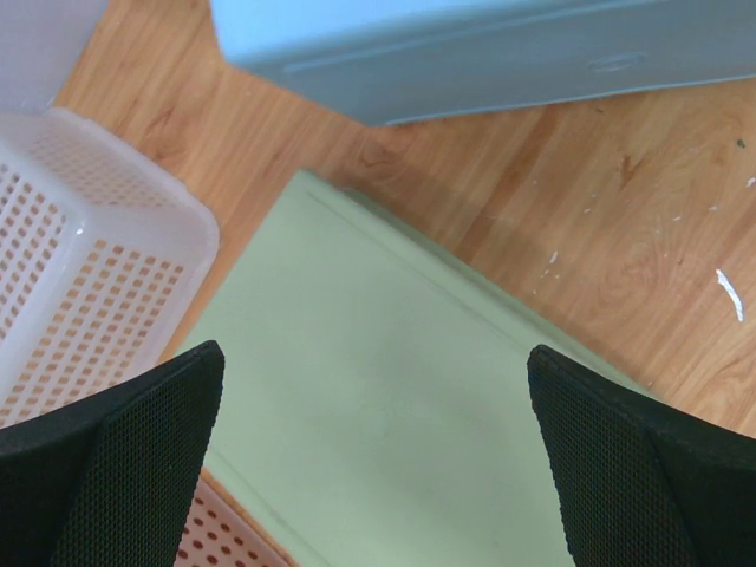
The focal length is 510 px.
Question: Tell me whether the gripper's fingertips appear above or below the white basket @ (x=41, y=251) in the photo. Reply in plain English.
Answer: In the photo, the gripper's fingertips are below the white basket @ (x=41, y=251).

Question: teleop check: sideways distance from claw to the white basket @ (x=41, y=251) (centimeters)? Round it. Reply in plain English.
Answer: Seen from the wrist camera, the white basket @ (x=41, y=251) is offset from the fingertips by 24 cm left.

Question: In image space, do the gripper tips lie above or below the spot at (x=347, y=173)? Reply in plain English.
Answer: In the photo, the gripper tips are below the spot at (x=347, y=173).

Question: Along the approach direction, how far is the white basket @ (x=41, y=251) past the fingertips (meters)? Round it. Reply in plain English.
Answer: The approach-axis offset between the TCP and the white basket @ (x=41, y=251) is 0.16 m.

